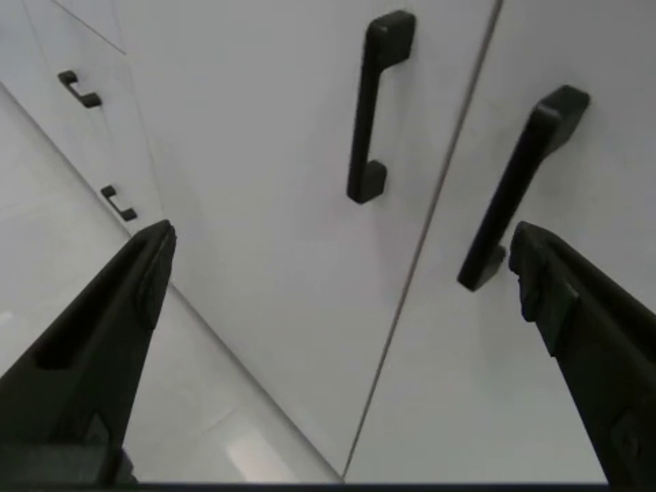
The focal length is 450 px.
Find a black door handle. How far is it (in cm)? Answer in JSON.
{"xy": [555, 116], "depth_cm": 14.9}
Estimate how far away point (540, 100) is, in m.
0.17
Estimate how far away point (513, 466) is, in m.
0.30
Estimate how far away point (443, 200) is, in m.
0.23
